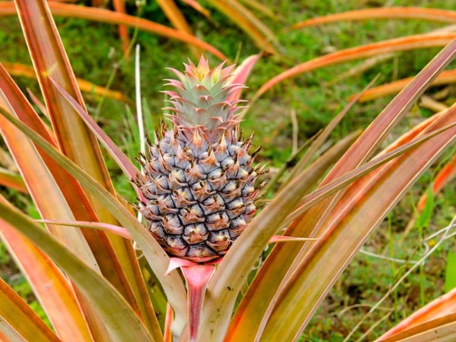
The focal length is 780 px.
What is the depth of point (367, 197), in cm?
75.8
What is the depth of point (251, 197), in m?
0.72
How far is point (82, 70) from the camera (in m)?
1.57
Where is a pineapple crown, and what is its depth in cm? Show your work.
Pixel: (203, 98)
Edges: (169, 68), (235, 125)
Size in pixels = sqrt((235 - 169)**2 + (125 - 68)**2) = 87 px
Real size ~ 7.8 cm
Distance = focal length * real size / size in pixels = 780 * 7.8 / 87 = 69.9 cm
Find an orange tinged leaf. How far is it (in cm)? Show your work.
Pixel: (80, 82)
Edges: (2, 63), (131, 101)
Size in pixels = sqrt((131 - 2)**2 + (101 - 63)**2) = 134 px
Real size ~ 23.4 cm
Distance = focal length * real size / size in pixels = 780 * 23.4 / 134 = 136.2 cm
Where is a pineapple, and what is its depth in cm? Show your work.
Pixel: (199, 168)
Edges: (194, 259), (205, 60)
Size in pixels = sqrt((205 - 194)**2 + (259 - 60)**2) = 199 px
Real size ~ 17.8 cm
Distance = focal length * real size / size in pixels = 780 * 17.8 / 199 = 69.8 cm
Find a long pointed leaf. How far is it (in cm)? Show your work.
Pixel: (253, 249)
Edges: (202, 339), (341, 143)
Size in pixels = sqrt((341 - 202)**2 + (339 - 143)**2) = 240 px
Real size ~ 19.1 cm
Distance = focal length * real size / size in pixels = 780 * 19.1 / 240 = 62.1 cm
